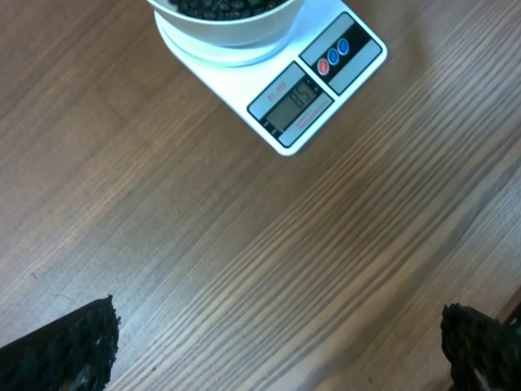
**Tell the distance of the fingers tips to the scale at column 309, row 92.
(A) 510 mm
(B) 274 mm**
B

